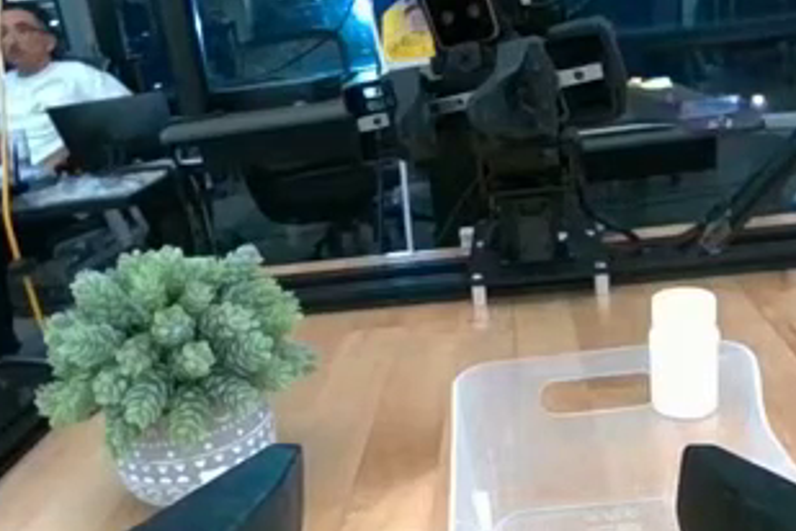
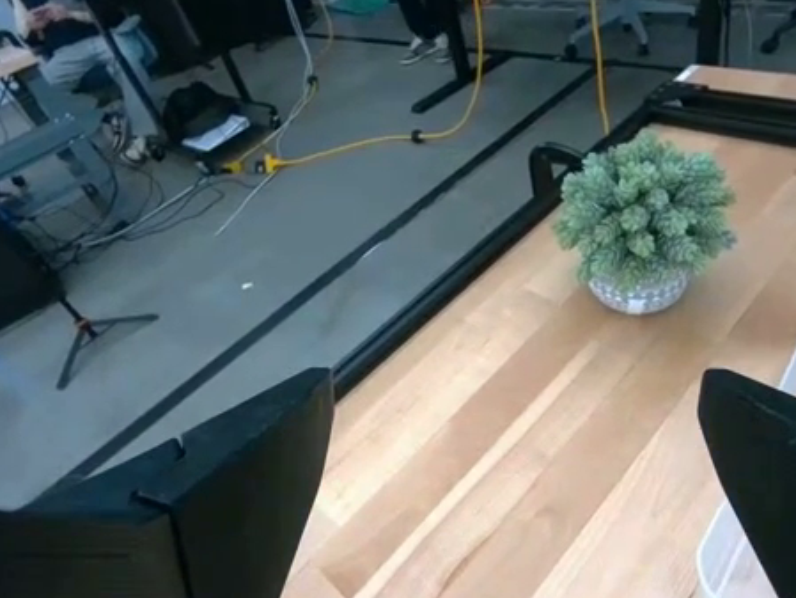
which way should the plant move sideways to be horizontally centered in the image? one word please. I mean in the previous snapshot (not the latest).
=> right
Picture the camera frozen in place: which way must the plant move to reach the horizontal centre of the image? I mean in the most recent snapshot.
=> left
